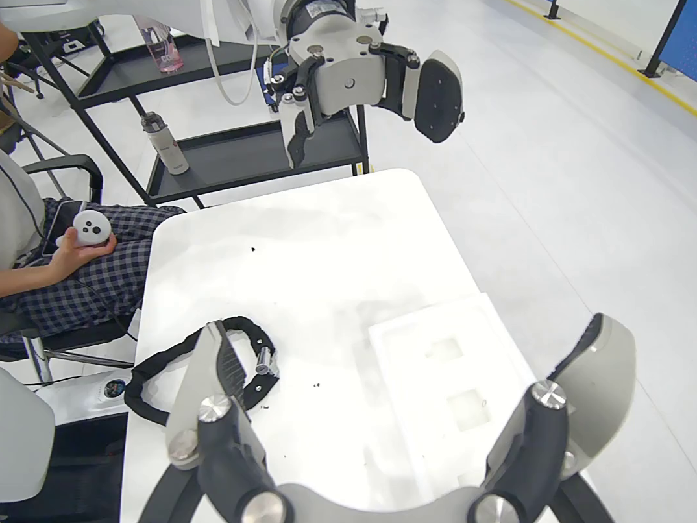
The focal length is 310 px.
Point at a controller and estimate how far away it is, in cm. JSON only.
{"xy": [91, 230], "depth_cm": 62.3}
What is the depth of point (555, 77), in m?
2.239
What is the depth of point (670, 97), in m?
2.090
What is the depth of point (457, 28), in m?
2.833
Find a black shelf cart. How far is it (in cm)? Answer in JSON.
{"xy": [201, 150], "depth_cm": 109.4}
